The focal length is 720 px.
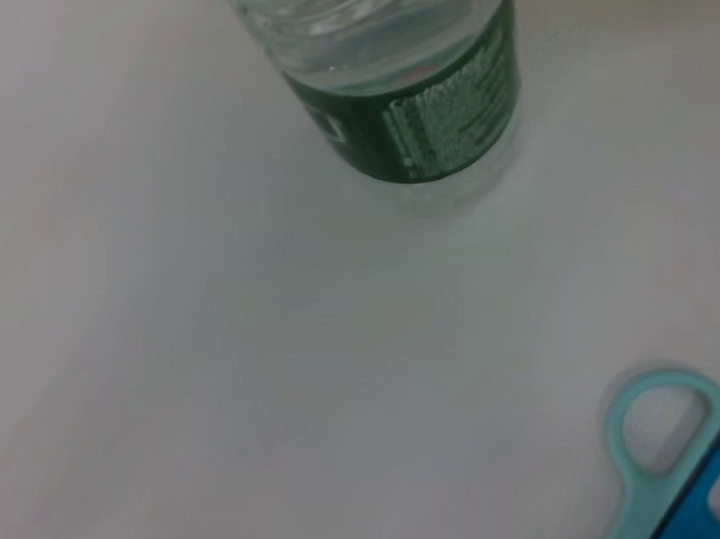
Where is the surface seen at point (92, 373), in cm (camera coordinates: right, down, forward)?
(-9.0, 3.5, 24.5)

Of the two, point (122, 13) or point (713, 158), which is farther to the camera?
point (122, 13)

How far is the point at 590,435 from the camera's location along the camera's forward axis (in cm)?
20.1

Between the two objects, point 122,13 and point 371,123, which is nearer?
point 371,123

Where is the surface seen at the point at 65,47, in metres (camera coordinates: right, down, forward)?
(-0.114, -0.086, 0.284)

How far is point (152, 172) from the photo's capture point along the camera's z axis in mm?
259

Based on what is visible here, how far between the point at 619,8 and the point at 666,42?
0.062 feet

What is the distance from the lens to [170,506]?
0.227 m

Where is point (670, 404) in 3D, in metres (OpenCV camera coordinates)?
(0.085, 0.037, 0.198)

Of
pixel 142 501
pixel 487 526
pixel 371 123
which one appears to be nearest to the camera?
pixel 371 123

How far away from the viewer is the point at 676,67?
0.729 ft

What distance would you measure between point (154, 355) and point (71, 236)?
2.25 inches

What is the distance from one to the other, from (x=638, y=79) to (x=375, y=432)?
0.442 ft

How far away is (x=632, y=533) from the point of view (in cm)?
19.0

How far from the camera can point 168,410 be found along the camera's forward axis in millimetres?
235

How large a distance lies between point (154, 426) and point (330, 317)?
67mm

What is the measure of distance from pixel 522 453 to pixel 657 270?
6.5 cm

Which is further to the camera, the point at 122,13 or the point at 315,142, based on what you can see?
the point at 122,13

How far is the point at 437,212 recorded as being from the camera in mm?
229

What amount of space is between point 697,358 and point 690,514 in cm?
4.2

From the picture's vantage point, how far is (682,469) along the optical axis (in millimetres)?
191

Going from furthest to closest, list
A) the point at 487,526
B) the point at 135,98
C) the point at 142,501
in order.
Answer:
the point at 135,98, the point at 142,501, the point at 487,526

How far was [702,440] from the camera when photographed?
192mm
